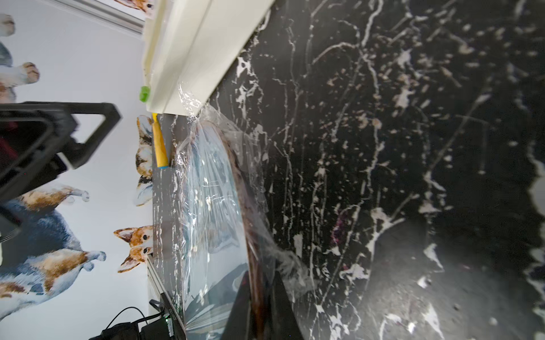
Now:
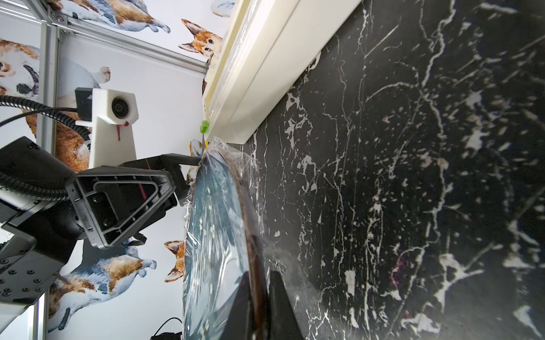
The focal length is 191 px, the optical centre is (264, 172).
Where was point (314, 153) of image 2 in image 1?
[265, 122]
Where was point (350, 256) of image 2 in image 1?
[298, 221]
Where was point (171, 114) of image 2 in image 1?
[109, 84]
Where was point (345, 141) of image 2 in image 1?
[294, 107]
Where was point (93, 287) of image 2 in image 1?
[22, 290]
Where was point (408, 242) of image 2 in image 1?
[346, 202]
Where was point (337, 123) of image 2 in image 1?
[286, 88]
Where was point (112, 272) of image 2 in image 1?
[47, 270]
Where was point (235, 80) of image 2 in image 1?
[173, 34]
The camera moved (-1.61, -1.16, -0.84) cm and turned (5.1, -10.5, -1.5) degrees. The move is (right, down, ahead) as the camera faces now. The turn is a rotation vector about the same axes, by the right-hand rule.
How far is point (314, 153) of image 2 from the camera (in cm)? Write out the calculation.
Same point in image 1: (265, 122)
Lens distortion: small
Corrected for the turn = (265, 122) rotated by (-5.1, 10.5, 1.5) degrees = (301, 140)
Disparity in x = 301 − 314 = -13 px
Pixels from centre = 301 − 264 = 37 px
Depth = (focal length × move right − pixels from centre × move ahead) ÷ disparity = (191 × (-1.61) − 37 × (-0.84)) ÷ (-13) = (-307.51 − (-31.08)) ÷ (-13) = -276.43 ÷ (-13) = 21.3 cm
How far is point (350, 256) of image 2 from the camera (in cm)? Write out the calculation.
Same point in image 1: (298, 221)
Lens distortion: small
Corrected for the turn = (298, 221) rotated by (-5.1, 10.5, 1.5) degrees = (336, 244)
Disparity in x = 336 − 350 = -14 px
Pixels from centre = 336 − 264 = 72 px
Depth = (focal length × move right − pixels from centre × move ahead) ÷ disparity = (191 × (-1.61) − 72 × (-0.84)) ÷ (-14) = (-307.51 − (-60.48)) ÷ (-14) = -247.03 ÷ (-14) = 17.6 cm
